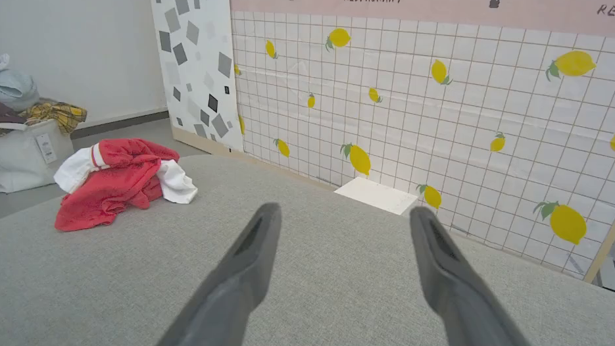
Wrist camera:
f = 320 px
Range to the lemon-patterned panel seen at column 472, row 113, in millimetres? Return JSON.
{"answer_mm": 787}

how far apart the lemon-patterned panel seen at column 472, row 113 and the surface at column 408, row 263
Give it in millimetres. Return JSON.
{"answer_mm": 582}

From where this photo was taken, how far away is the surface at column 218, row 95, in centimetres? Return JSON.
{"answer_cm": 139.2}

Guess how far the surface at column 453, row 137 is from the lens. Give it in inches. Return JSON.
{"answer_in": 32.9}

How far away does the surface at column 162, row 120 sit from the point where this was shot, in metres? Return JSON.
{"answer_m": 2.051}

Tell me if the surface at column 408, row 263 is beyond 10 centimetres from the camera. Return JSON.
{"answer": true}

